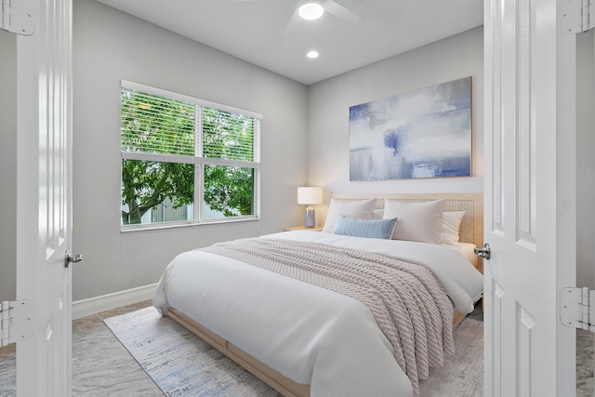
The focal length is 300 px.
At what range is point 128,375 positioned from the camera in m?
1.85

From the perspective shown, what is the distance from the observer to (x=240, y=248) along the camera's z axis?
8.31ft

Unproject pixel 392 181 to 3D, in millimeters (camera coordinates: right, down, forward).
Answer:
(1231, -216, 3877)

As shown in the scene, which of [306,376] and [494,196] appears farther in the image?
[306,376]

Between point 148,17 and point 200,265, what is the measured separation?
254 cm

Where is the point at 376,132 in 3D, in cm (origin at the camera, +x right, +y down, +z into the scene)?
(104, -87, 398)

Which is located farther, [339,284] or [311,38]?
[311,38]

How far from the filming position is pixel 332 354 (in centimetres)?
133

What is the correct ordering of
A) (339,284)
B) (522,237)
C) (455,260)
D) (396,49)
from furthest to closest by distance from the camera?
(396,49) > (455,260) > (339,284) > (522,237)

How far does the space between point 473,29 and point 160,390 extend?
13.8 ft

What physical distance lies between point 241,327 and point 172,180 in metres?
2.15

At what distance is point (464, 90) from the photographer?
3.26m

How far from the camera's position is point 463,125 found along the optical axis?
3258mm

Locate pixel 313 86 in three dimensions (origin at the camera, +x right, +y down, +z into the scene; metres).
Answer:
(0.26, -1.78, 4.80)

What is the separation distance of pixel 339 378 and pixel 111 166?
2.74 m

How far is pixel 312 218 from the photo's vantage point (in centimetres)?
456

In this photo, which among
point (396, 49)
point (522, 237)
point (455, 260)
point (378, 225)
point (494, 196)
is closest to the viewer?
point (522, 237)

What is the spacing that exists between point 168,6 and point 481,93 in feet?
10.6

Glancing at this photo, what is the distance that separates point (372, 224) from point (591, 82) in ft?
8.26

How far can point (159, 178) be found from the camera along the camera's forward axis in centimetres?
326

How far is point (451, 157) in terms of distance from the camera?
11.0 ft

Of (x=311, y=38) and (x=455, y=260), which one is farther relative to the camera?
(x=311, y=38)

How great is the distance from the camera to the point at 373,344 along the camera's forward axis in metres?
1.37
